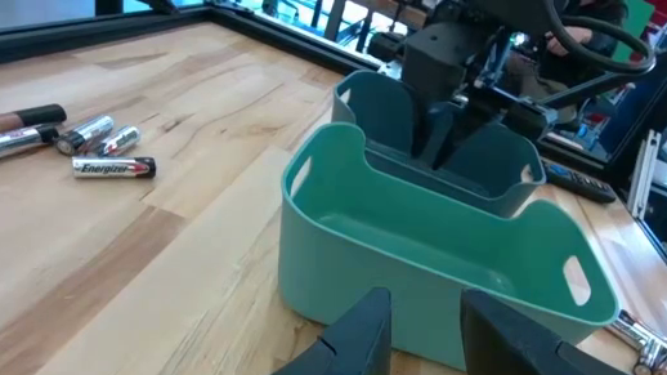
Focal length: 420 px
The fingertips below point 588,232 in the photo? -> yes
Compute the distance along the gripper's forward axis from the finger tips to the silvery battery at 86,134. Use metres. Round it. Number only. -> 0.22
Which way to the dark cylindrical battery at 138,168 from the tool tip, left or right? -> left
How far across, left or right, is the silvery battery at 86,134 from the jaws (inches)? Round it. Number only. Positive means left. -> 9
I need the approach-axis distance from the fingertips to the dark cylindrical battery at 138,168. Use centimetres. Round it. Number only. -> 20
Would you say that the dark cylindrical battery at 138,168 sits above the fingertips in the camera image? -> yes
